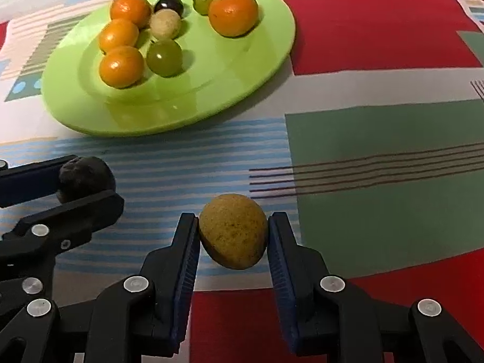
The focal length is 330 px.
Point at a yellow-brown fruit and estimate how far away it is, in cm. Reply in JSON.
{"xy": [232, 230], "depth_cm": 10.5}
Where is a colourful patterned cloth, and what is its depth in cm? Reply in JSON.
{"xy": [388, 19], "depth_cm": 27.3}
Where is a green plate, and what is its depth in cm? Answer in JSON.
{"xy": [260, 67], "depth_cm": 21.8}
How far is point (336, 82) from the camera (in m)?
0.226
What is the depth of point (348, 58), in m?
0.242
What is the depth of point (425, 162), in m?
0.174
